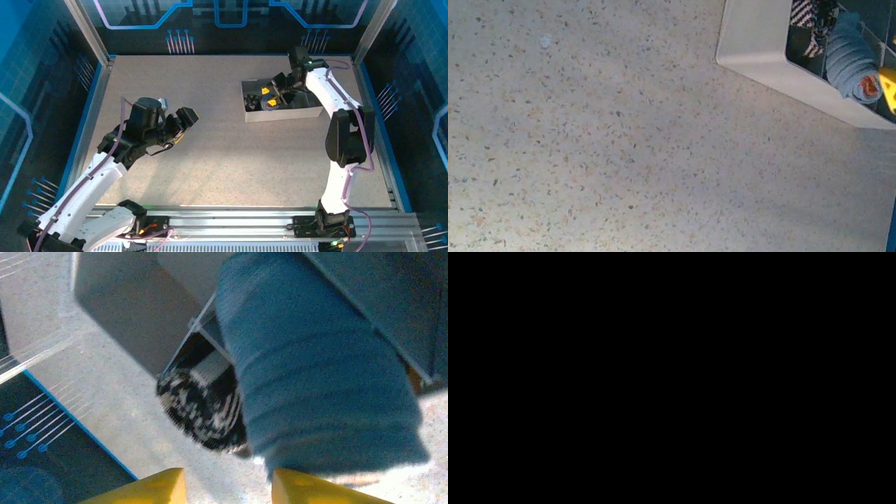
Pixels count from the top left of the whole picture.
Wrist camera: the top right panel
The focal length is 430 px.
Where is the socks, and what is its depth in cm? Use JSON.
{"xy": [853, 66], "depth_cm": 38.0}
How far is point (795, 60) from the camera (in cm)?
36.3
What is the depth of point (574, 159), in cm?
30.0
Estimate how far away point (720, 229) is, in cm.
41.9
